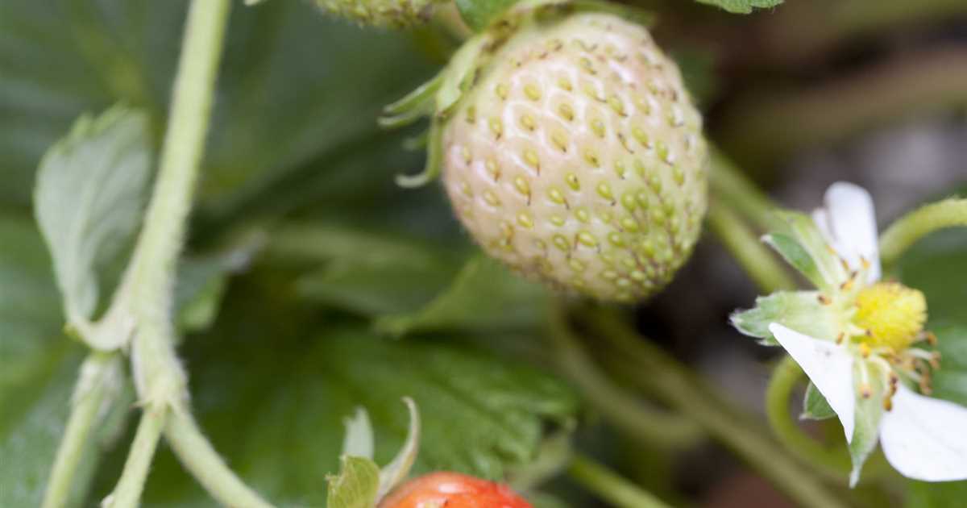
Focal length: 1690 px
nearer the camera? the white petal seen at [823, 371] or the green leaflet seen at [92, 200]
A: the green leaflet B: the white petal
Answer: B
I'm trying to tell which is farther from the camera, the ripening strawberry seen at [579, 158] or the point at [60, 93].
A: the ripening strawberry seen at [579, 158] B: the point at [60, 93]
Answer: B
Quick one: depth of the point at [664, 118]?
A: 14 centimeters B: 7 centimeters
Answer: A
